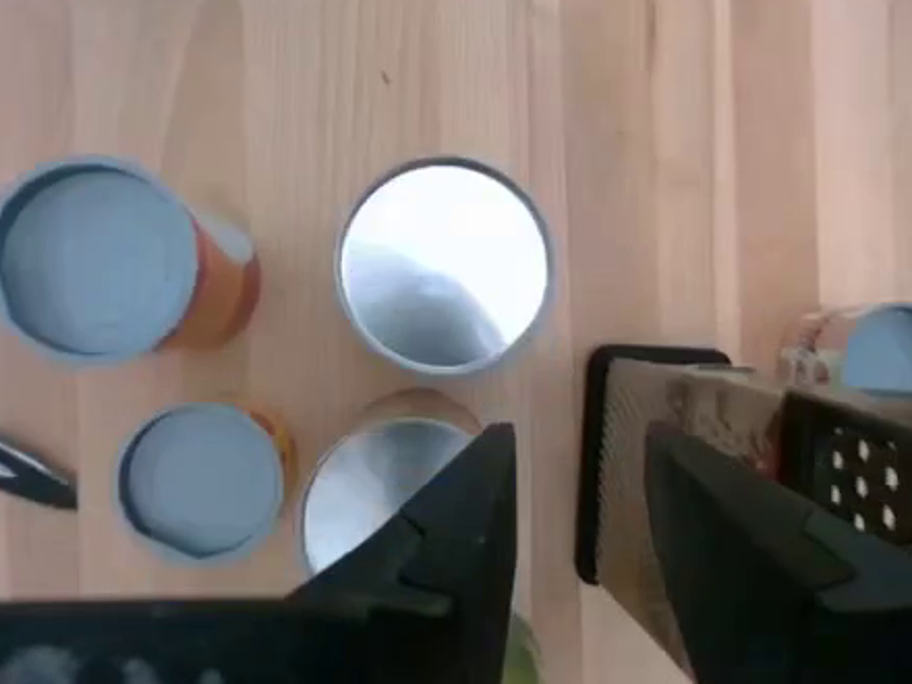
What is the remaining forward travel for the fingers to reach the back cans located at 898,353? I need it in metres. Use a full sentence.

Ignoring sideways offset, the back cans located at 898,353 is ahead of the fingertips along the approach axis by 0.208 m.

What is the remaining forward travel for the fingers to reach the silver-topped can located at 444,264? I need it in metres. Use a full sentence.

Ignoring sideways offset, the silver-topped can located at 444,264 is ahead of the fingertips along the approach axis by 0.110 m.

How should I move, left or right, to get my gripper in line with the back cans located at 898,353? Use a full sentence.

The lateral correction needed for the back cans located at 898,353 is to the right.

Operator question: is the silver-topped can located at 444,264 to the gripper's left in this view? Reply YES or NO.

YES

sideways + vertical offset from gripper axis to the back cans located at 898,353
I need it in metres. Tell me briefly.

Shift 0.177 m to the right and 0.063 m down.

